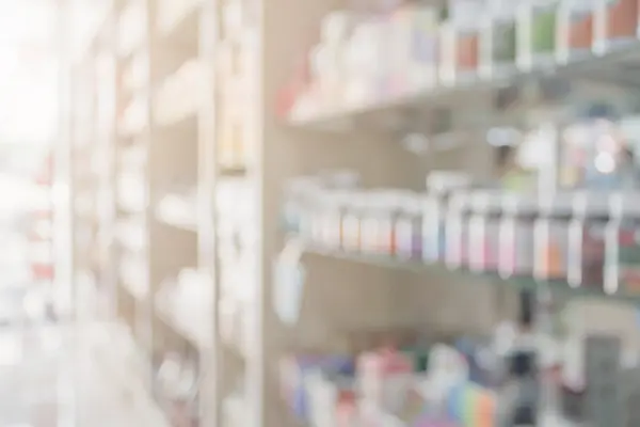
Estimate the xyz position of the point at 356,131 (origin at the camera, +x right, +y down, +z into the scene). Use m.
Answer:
(0.09, -0.20, 2.20)

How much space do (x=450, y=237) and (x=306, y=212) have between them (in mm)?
660

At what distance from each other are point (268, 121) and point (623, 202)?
1264 millimetres

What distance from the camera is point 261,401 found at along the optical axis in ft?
7.14

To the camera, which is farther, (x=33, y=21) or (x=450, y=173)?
(x=33, y=21)

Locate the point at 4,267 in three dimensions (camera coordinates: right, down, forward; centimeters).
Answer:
(-224, 38, 650)

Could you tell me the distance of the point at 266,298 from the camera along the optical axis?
218cm

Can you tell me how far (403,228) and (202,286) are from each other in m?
1.61

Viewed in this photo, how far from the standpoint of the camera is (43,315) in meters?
6.26

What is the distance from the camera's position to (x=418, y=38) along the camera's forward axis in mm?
1508

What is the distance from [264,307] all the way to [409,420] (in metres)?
0.65

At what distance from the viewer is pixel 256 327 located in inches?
86.1

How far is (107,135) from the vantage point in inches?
202

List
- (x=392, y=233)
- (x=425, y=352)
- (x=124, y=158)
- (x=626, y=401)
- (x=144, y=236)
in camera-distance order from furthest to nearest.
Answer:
(x=124, y=158), (x=144, y=236), (x=425, y=352), (x=392, y=233), (x=626, y=401)

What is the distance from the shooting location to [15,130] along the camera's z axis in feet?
21.7

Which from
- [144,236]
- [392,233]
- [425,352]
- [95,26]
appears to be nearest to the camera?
[392,233]

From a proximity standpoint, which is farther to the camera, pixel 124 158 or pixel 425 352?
pixel 124 158

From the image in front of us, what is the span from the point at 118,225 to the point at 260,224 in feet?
9.50

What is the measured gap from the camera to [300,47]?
218cm

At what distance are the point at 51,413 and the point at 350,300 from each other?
2187 mm

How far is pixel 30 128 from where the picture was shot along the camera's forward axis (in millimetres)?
6641

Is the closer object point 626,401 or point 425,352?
point 626,401

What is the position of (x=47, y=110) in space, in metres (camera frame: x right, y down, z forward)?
(-1.99, -0.75, 6.67)
